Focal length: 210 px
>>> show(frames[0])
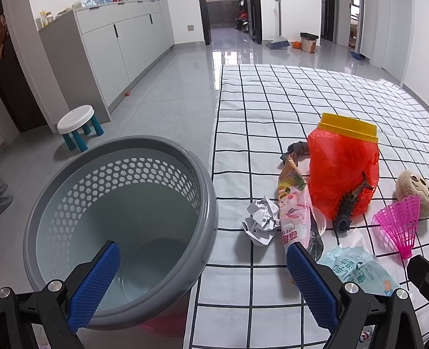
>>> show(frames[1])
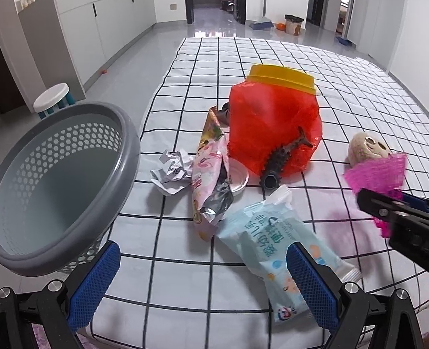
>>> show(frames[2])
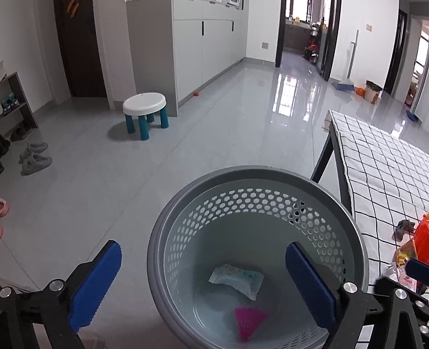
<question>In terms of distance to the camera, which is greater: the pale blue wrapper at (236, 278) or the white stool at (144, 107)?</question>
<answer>The white stool is deeper.</answer>
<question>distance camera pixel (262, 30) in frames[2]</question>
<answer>Looks like 240.9 cm.</answer>
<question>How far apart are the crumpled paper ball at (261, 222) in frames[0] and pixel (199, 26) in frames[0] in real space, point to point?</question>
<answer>I'd say 317.3 cm.</answer>
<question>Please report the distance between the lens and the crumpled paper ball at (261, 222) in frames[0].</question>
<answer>Roughly 17.8 cm.</answer>
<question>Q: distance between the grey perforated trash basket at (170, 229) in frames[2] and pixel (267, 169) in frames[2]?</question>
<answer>Looks like 16.2 cm.</answer>
